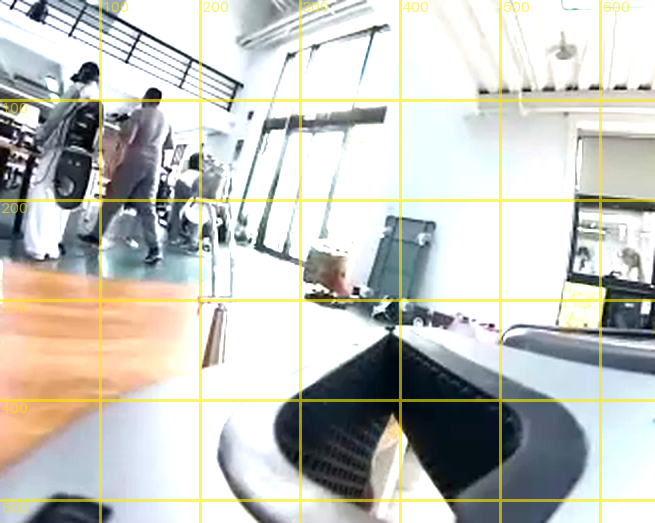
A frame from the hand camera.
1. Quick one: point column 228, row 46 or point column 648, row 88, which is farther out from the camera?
point column 228, row 46
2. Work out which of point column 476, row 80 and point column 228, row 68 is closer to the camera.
point column 476, row 80
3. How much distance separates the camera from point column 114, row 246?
3.49 m
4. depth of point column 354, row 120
4.49 m
